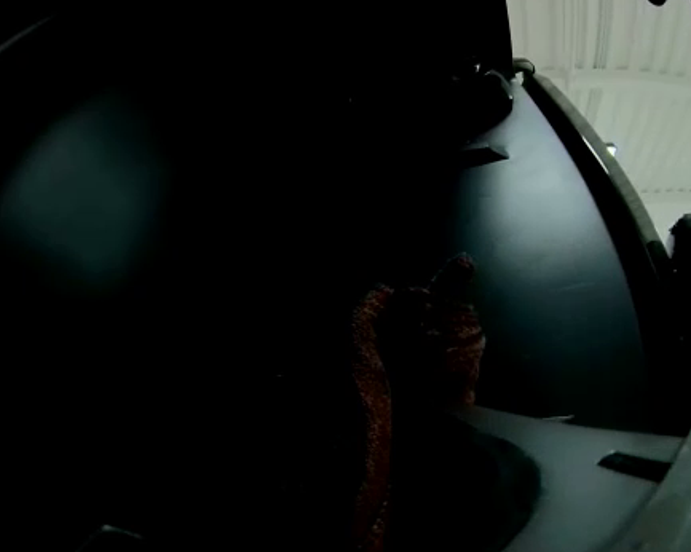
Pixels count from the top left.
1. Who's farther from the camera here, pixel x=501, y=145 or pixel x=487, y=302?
Pixel x=501, y=145.
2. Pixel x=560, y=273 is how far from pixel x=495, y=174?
9.5 centimeters.
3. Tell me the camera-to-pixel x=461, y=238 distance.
15.6 centimeters.
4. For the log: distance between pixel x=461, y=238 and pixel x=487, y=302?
5.0 centimeters.
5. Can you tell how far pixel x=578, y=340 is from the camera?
10.0 centimeters.
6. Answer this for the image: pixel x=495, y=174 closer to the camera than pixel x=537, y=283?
No.
